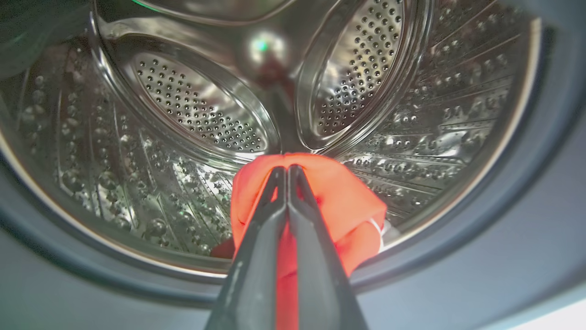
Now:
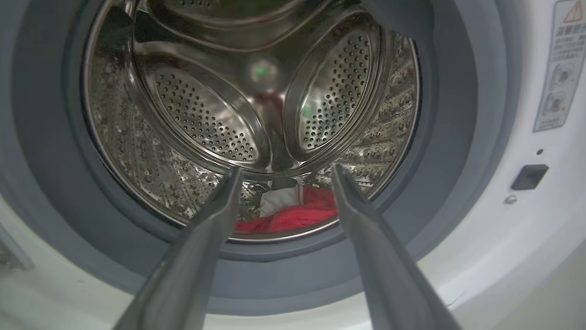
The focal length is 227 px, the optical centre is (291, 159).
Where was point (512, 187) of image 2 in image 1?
out of view
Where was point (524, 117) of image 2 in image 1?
out of view
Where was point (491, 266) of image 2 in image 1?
out of view
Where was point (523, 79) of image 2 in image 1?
out of view
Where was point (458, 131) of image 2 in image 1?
out of view
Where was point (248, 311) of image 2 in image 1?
out of view
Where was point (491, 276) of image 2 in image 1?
out of view
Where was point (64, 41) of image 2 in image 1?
out of view
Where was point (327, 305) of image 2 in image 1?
out of view
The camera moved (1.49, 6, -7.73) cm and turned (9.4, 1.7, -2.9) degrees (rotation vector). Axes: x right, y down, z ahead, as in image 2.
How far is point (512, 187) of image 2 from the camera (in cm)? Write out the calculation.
Match in image 1: out of view, so can't triangulate
Estimated depth ~ 17.2 cm
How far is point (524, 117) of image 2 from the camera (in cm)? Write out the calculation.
Match in image 1: out of view, so can't triangulate
Estimated depth ~ 14.1 cm
